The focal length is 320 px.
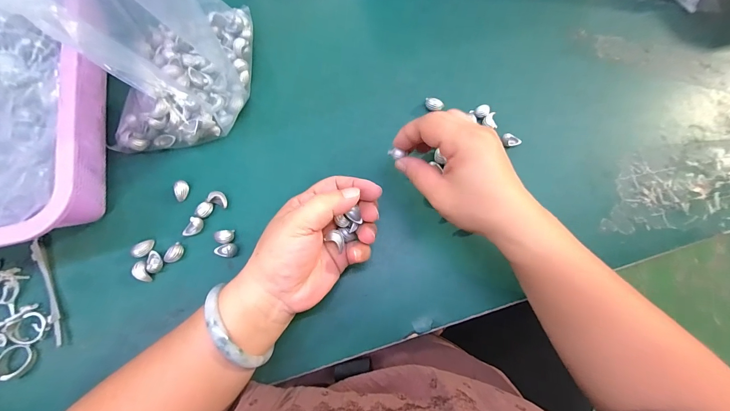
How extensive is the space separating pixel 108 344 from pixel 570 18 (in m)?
0.58

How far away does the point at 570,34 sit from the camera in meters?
0.37

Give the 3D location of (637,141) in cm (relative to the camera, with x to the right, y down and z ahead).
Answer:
(28.6, -6.7, 33.8)

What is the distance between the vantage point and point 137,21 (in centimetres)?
31.6

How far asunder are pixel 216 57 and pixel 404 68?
199 millimetres

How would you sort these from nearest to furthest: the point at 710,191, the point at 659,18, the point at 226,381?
the point at 226,381, the point at 710,191, the point at 659,18

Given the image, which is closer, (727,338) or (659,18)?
(659,18)

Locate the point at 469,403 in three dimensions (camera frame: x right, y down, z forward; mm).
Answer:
(65, 123, 201)

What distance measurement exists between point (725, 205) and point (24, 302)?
0.67 metres

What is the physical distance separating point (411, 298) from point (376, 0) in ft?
1.10

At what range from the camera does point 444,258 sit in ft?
1.00

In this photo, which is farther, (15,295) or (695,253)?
(695,253)

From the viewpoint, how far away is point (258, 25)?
1.208 feet

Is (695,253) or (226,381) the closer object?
(226,381)

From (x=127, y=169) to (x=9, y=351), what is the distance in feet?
0.58

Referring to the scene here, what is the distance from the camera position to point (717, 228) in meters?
0.32

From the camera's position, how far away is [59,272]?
292mm

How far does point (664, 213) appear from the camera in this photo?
32.0 cm

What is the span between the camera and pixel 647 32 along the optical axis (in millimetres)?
372

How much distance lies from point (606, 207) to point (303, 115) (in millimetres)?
322

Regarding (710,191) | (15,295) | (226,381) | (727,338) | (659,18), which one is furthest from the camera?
(727,338)

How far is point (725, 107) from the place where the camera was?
347 millimetres

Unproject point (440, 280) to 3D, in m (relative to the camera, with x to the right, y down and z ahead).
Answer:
(0.070, 0.070, 0.301)
